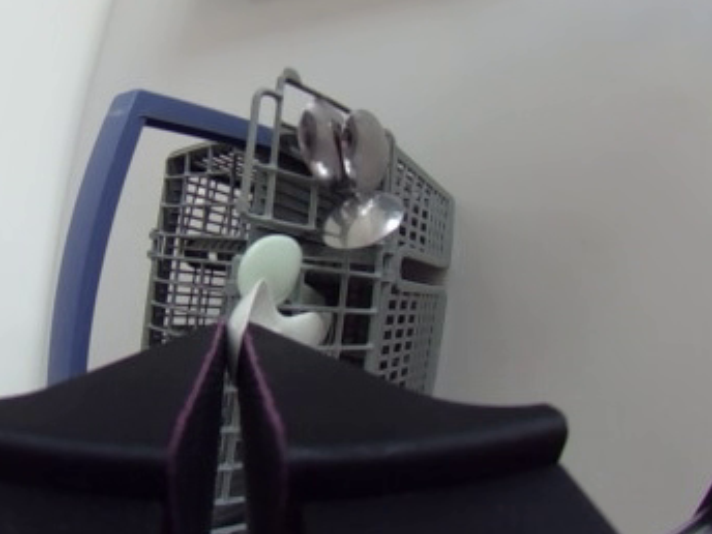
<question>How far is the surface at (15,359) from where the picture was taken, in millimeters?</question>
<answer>Approx. 501 millimeters.</answer>
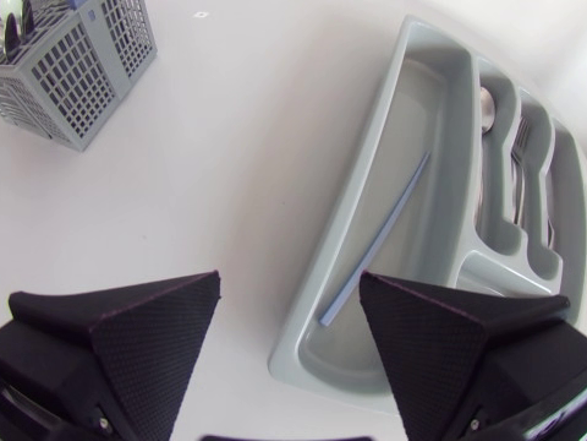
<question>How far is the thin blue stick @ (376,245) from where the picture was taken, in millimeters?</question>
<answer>Approx. 196 millimeters.</answer>
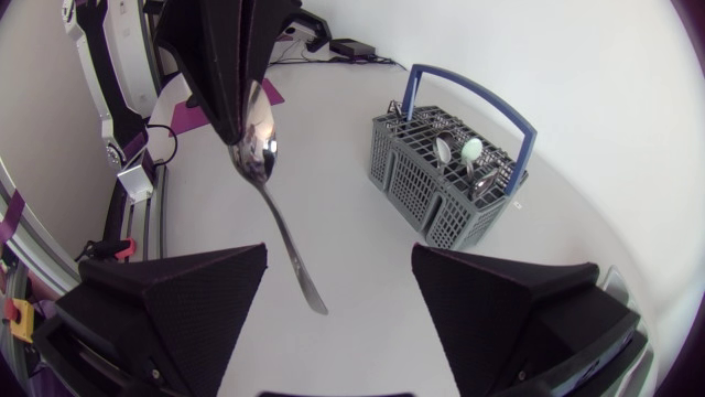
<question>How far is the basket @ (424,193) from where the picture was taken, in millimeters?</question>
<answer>Approx. 325 millimeters.</answer>
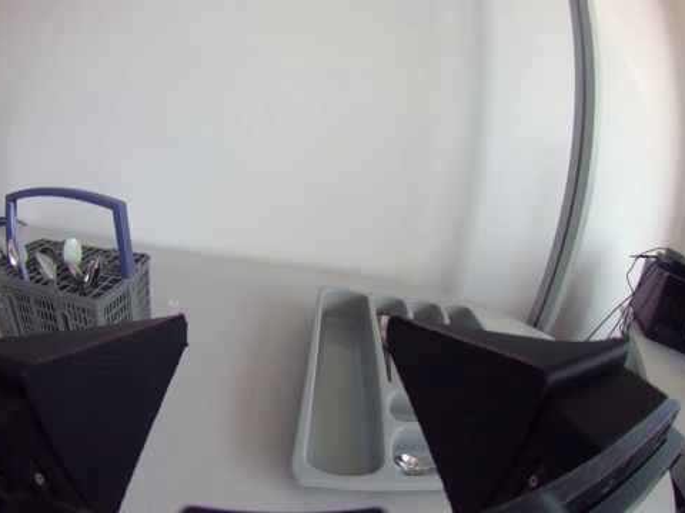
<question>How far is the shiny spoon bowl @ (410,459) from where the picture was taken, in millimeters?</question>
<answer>Approx. 279 millimeters.</answer>
